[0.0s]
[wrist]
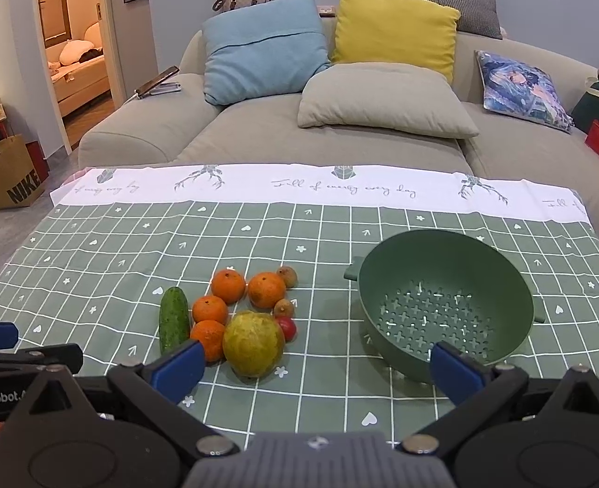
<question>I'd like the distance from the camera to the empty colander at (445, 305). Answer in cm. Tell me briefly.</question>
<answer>Depth: 42.2 cm.</answer>
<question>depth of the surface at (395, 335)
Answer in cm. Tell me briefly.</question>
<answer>Its depth is about 39.3 cm.</answer>
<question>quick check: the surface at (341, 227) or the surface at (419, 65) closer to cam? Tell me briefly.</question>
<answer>The surface at (341, 227), I think.</answer>
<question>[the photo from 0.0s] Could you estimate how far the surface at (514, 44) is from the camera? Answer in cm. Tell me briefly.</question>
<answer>Estimated at 105.6 cm.</answer>
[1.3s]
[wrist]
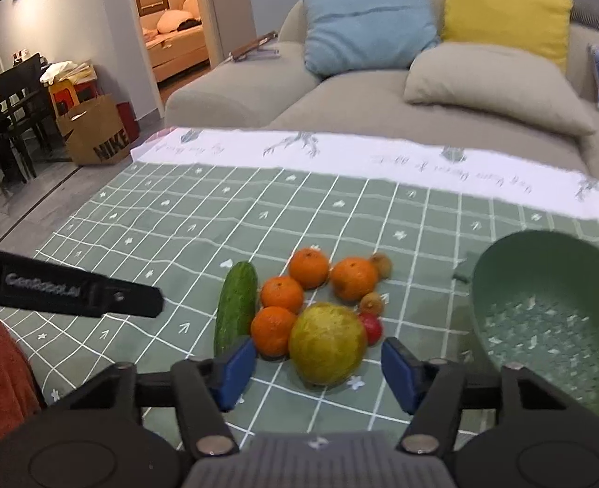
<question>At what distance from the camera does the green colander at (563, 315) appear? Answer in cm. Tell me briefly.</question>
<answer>Somewhere near 29.3 cm.</answer>
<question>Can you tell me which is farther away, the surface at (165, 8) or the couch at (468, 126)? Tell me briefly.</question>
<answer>The surface at (165, 8), by depth.</answer>
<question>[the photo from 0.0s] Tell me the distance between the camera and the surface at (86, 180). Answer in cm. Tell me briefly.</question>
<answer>Somewhere near 75.8 cm.</answer>
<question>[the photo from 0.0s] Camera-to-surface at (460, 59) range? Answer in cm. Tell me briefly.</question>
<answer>The depth is 108.4 cm.</answer>
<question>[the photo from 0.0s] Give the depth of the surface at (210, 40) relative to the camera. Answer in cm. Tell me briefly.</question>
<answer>111.7 cm.</answer>
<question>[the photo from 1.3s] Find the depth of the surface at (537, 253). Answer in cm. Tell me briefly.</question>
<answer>I'd estimate 29.1 cm.</answer>
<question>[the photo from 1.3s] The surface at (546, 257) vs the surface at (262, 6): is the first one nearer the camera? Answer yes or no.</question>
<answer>Yes</answer>
